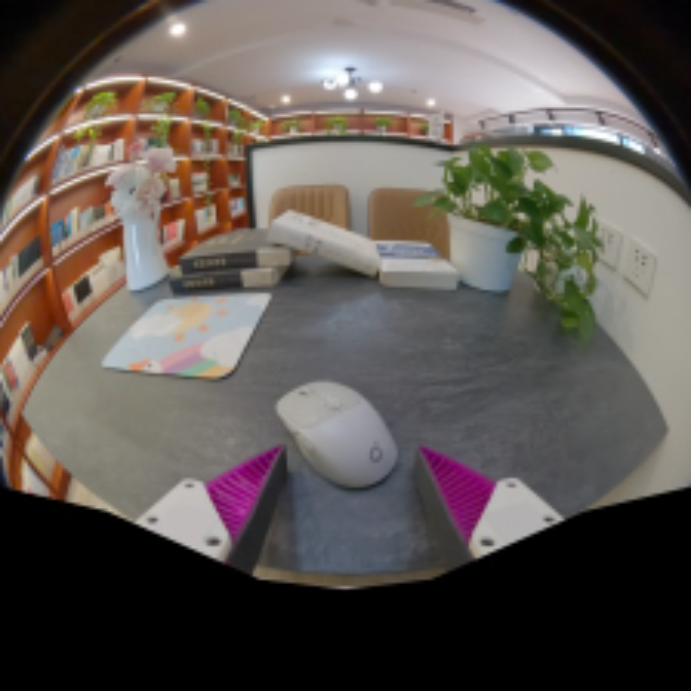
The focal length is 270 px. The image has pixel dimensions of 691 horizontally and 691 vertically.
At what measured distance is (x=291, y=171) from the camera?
4.008 ft

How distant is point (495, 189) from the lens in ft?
1.047

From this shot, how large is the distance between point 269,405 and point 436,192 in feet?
1.411

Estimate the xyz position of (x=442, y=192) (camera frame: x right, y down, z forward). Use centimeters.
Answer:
(17.0, -26.8, 40.0)

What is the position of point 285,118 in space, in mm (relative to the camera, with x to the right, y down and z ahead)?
(-1028, -3819, 3230)

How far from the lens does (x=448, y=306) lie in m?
0.398

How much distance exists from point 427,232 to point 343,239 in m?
0.711

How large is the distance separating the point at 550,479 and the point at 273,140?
5.436ft

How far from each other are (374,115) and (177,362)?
4.837 meters

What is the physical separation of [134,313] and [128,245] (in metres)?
0.204

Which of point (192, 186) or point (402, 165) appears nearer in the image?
point (402, 165)

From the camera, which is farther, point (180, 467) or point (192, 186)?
point (192, 186)

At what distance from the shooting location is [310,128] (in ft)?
10.986

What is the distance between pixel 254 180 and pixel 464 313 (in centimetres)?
140.5

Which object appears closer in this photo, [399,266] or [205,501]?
[205,501]

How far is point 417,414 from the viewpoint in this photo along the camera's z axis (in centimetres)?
23.2

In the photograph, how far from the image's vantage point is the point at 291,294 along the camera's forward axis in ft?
1.409

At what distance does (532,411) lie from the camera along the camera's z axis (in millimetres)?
224

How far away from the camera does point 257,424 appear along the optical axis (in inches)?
8.78

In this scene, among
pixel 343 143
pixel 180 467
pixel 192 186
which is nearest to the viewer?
pixel 180 467

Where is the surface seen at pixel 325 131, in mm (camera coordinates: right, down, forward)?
(-341, -3521, 3387)

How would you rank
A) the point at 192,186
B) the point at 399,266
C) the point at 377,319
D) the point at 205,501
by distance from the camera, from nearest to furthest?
the point at 205,501 → the point at 377,319 → the point at 399,266 → the point at 192,186

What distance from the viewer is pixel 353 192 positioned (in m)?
1.288
